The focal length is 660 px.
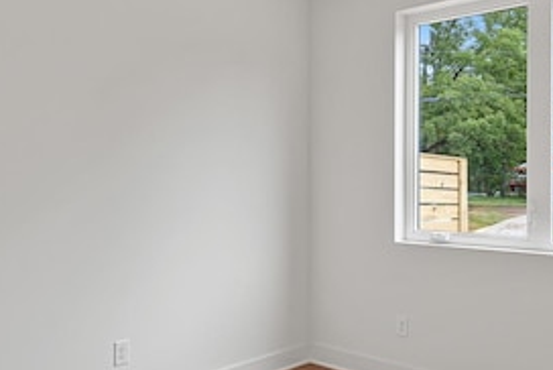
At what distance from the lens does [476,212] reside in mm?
3587

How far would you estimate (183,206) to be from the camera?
3517 millimetres

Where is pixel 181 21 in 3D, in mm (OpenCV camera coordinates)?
(-489, -859, 3470)

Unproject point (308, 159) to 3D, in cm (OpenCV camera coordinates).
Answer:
(21, -16, 422)

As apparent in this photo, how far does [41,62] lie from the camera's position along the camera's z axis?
9.61ft

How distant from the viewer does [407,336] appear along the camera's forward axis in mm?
3721

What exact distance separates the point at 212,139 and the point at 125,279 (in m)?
0.89

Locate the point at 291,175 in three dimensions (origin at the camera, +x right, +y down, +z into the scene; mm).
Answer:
(102, -59, 4114)

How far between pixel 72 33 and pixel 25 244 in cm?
96

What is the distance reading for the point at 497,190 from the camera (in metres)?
3.48

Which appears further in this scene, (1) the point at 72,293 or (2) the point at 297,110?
(2) the point at 297,110

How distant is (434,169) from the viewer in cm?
379

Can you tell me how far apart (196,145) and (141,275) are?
2.43 ft

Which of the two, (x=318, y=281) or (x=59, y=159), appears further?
(x=318, y=281)

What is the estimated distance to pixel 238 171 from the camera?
3798mm

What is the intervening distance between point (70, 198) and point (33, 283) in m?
0.40

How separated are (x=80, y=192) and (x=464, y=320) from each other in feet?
6.73

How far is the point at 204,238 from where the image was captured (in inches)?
143

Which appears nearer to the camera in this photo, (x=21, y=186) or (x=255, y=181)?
(x=21, y=186)

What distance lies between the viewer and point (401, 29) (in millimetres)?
3807

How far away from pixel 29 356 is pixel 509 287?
227 cm
